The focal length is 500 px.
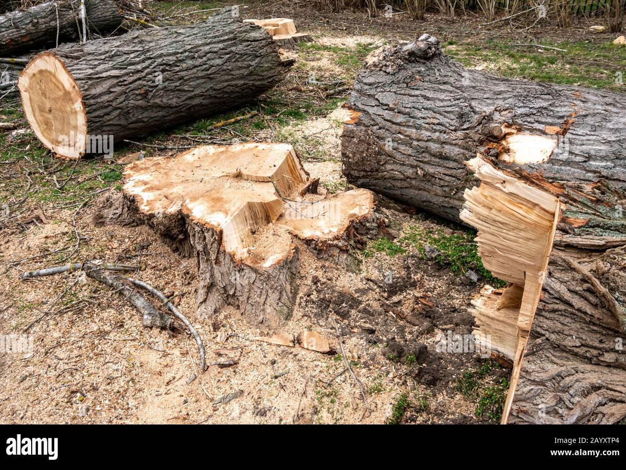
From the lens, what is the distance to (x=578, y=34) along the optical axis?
7881 mm

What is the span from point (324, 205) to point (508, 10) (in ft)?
23.6

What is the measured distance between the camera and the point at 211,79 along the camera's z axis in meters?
5.60

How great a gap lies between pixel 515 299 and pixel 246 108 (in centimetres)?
435

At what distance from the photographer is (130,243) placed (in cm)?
379

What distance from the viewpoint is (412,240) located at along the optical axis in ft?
12.3

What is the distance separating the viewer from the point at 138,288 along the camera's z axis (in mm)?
3369

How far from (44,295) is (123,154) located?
225cm

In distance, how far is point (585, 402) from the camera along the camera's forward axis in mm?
2038

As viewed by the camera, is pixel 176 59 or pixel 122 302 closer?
pixel 122 302

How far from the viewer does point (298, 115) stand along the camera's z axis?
6.04m

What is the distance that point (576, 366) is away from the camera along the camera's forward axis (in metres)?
2.15

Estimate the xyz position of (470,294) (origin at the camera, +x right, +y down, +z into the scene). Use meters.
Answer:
(1.04, 0.40, 3.28)

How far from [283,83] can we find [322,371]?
5129 millimetres

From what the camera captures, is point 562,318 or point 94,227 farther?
point 94,227

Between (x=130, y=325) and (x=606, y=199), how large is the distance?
2.79m

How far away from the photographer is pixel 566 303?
2198 mm

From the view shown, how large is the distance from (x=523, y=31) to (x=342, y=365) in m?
7.64

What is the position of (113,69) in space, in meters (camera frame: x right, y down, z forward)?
(-2.01, -1.66, 4.98)

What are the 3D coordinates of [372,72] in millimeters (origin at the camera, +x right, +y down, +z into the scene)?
(488, -1332, 4078)
